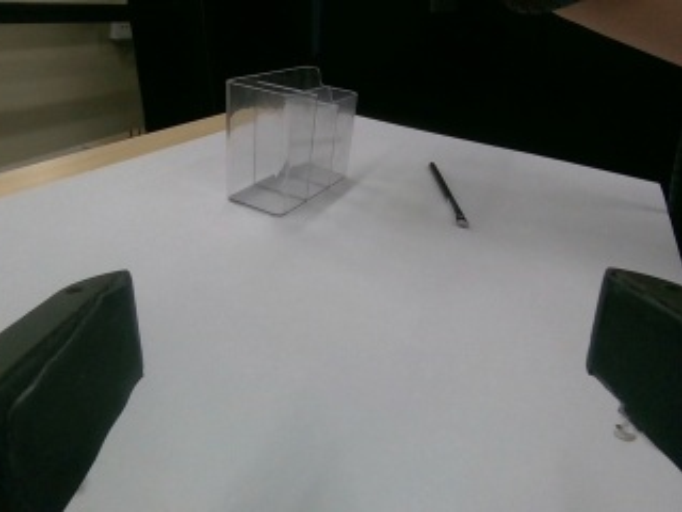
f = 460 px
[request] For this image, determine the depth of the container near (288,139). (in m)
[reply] 0.353 meters
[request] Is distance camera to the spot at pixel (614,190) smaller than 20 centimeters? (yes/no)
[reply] no
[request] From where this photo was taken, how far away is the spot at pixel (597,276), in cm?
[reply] 36.7 centimeters
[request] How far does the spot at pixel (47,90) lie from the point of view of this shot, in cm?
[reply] 140.0 centimeters
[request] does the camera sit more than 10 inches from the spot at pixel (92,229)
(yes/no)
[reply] yes
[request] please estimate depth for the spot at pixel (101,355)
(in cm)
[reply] 7.2 centimeters
